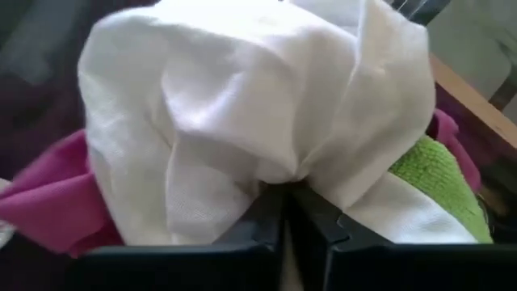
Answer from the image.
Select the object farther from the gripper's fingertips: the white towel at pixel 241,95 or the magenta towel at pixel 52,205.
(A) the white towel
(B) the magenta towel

(B)

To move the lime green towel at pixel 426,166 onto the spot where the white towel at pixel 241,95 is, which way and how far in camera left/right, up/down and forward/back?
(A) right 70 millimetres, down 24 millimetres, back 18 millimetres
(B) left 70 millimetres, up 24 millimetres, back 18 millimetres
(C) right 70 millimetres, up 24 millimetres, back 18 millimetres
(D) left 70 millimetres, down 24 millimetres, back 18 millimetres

(B)

